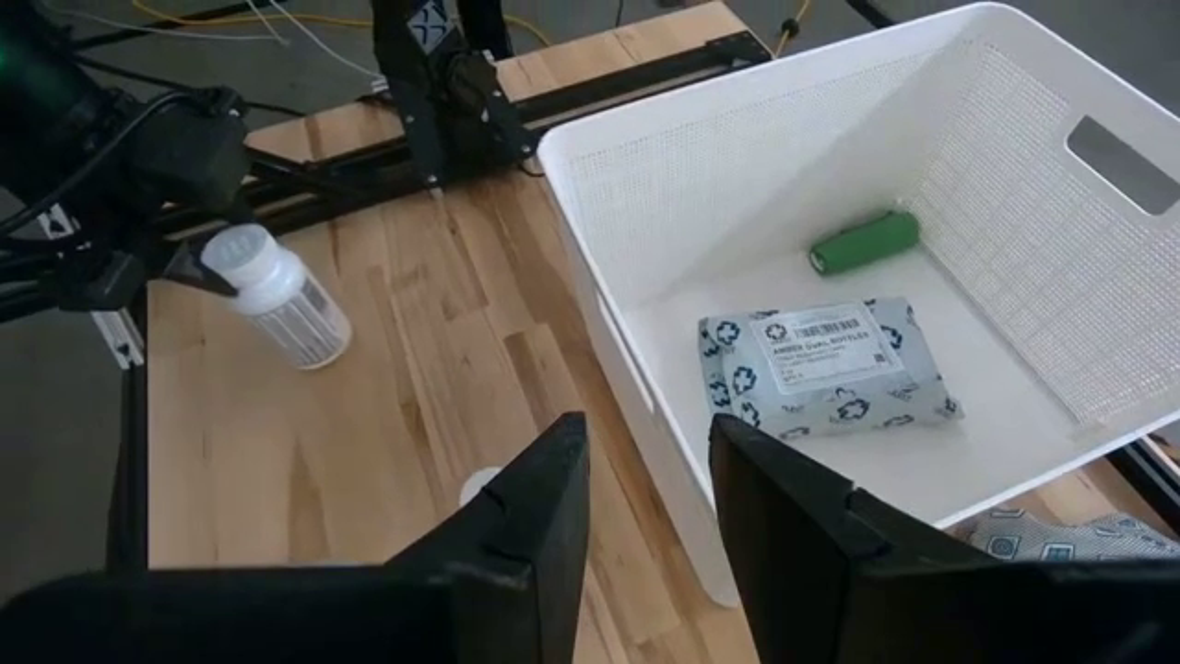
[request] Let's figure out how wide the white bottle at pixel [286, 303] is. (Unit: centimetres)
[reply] Roughly 5.9 centimetres.
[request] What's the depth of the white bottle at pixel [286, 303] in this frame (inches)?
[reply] About 18.7 inches from the camera.
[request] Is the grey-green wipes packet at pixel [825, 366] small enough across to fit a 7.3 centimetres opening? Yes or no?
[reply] No
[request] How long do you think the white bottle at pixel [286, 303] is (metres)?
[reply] It comes to about 0.141 metres.
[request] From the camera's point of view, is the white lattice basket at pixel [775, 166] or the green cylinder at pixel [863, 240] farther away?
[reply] The green cylinder is deeper.
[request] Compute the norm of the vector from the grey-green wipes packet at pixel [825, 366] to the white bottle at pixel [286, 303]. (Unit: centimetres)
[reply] Roughly 43.1 centimetres in a straight line.
